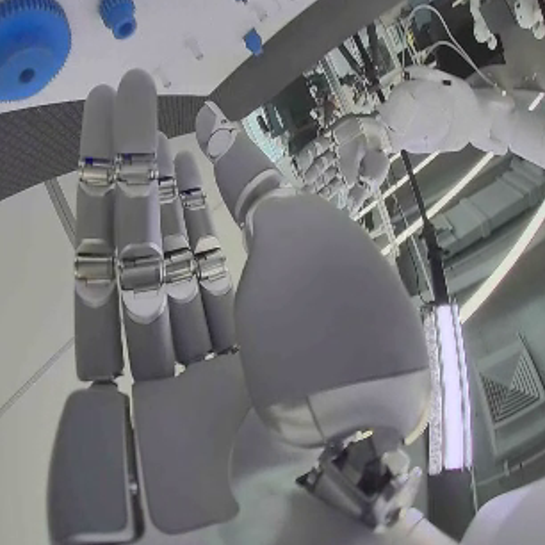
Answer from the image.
relative depth the spot at x=193, y=91 wrt the spot at x=88, y=6 (mm): 221
the spot at x=316, y=47 depth estimate (mm): 442
the spot at x=456, y=260 observed depth (mm): 3016
Euclidean the spot at x=193, y=91–the spot at x=88, y=6 (mm): 240
the spot at x=205, y=36 distance from the spot at x=316, y=47 (mm): 379
the spot at x=150, y=41/the spot at x=228, y=89 farther from lens: spot at x=228, y=89
the spot at x=205, y=36 depth value (mm): 186
